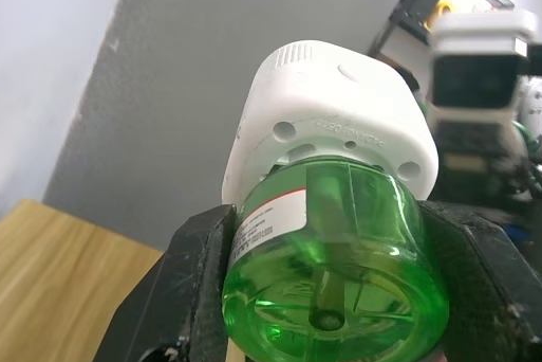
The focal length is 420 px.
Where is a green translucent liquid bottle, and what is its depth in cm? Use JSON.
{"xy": [335, 297], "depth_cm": 7.7}
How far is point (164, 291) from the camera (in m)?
0.07
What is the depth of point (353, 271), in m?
0.07
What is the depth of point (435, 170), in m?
0.11
